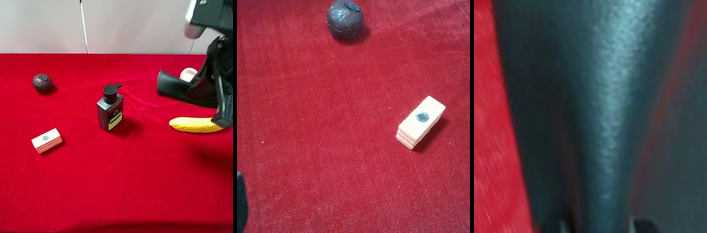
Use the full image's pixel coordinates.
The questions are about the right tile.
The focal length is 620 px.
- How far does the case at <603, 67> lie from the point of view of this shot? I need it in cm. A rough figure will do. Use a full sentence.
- From the lens, the case at <603, 67> is about 11 cm away.
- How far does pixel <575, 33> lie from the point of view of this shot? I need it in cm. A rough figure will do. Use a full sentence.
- From the lens, pixel <575, 33> is about 11 cm away.
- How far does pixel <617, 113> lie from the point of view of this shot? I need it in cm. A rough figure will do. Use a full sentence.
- From the lens, pixel <617, 113> is about 11 cm away.
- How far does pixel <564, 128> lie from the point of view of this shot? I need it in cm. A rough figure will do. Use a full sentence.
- From the lens, pixel <564, 128> is about 11 cm away.
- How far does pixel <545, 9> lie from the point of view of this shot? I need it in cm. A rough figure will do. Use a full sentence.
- From the lens, pixel <545, 9> is about 11 cm away.
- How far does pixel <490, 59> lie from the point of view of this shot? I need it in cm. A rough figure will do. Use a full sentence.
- From the lens, pixel <490, 59> is about 32 cm away.
